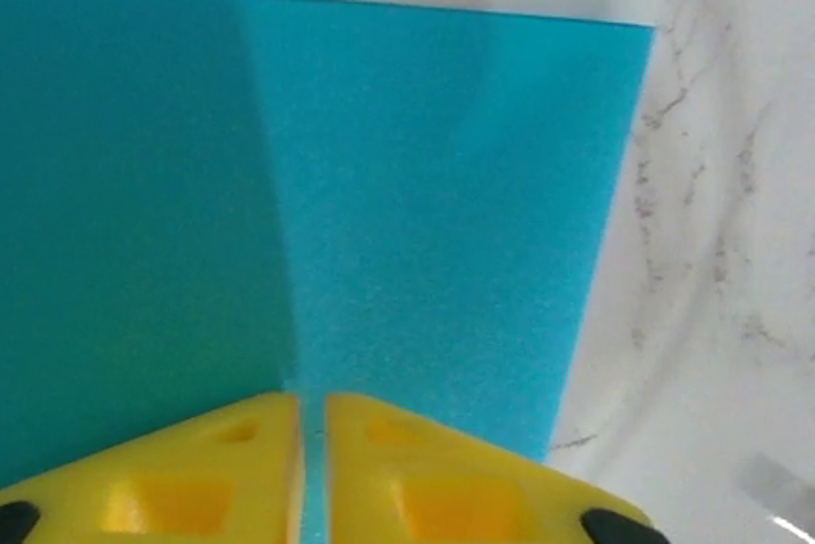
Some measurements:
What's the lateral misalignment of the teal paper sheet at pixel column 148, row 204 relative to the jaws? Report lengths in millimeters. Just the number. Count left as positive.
16
